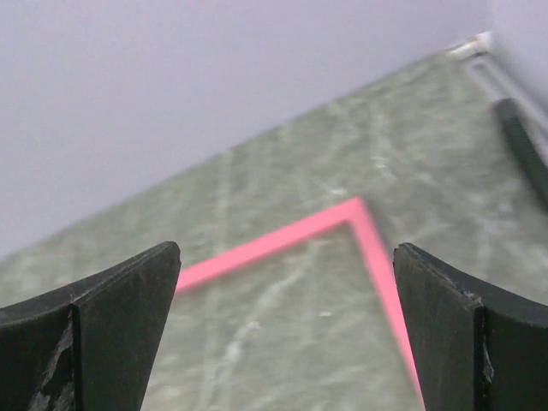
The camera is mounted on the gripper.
what's the real distance the spot at pixel 348,390 to the spot at pixel 221,360
A. 0.134m
B. 0.064m
C. 0.282m
D. 0.594m
A.
what's the real distance the spot at pixel 441,378 to the spot at pixel 538,27
A. 1.572m
B. 0.217m
C. 0.420m
D. 0.812m
C.
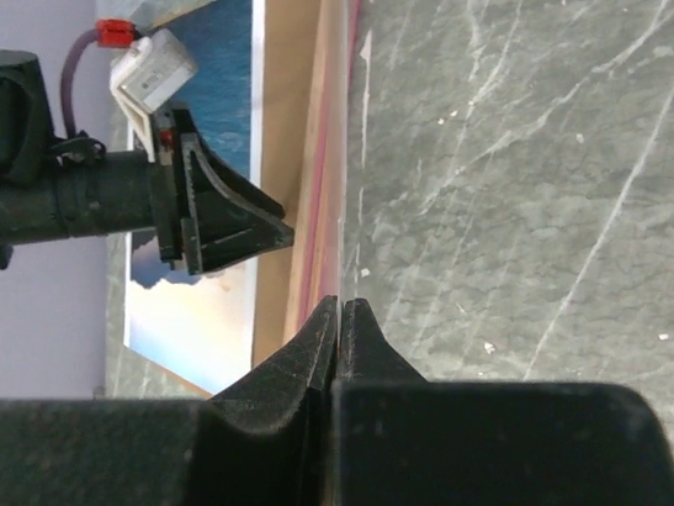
what's the real distance the spot at pixel 418,348 to the spot at pixel 14,183
A. 0.536m
B. 0.143m
C. 0.276m
C.
what's the real distance the spot at pixel 604,274 to the spot at pixel 539,148
A. 0.165m
B. 0.352m
C. 0.078m
C.
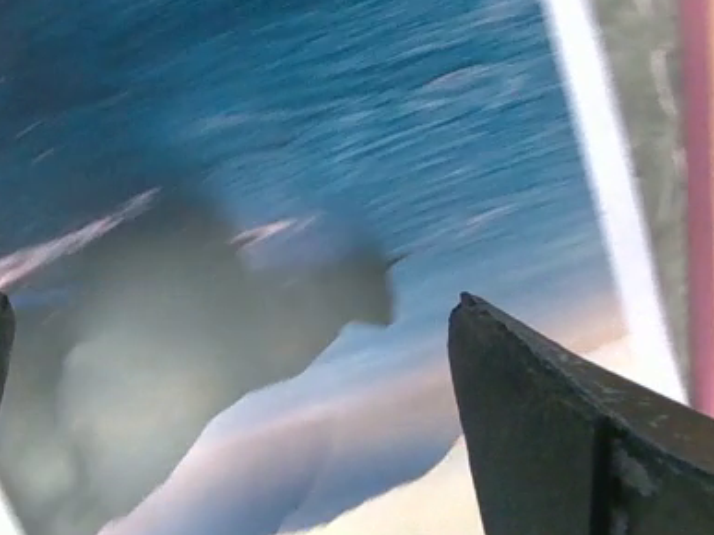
what's the real distance the spot at pixel 30,495 to the spot at pixel 440,473
A. 0.171m
B. 0.279m
A.
what's the real distance the spot at pixel 609,502 to the spot at pixel 246,360
A. 0.455m
B. 0.244m
B.
